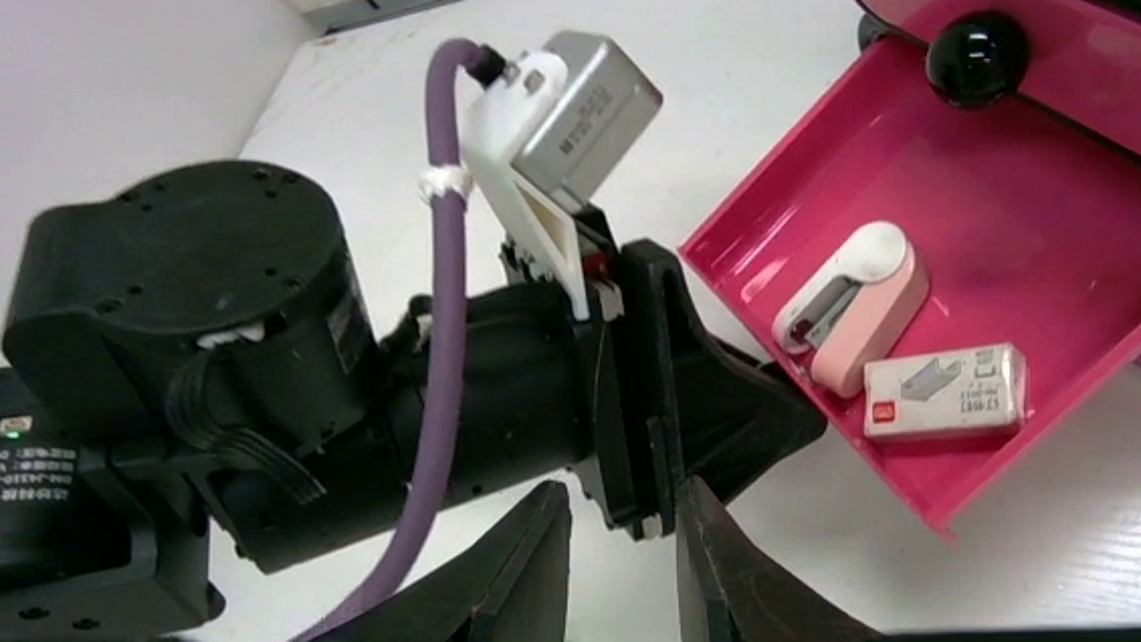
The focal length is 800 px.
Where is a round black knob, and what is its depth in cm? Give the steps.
Position in the image: (976, 63)
Opposite edges: (958, 21), (997, 98)
Apparent span = sqrt((997 - 958)^2 + (98 - 21)^2) = 86 px
Actual span: about 2.7 cm
Depth = focal length * actual span / apparent span = 800 * 2.7 / 86 = 25.1 cm
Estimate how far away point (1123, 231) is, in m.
0.279
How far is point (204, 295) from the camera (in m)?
0.164
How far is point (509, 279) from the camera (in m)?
0.283
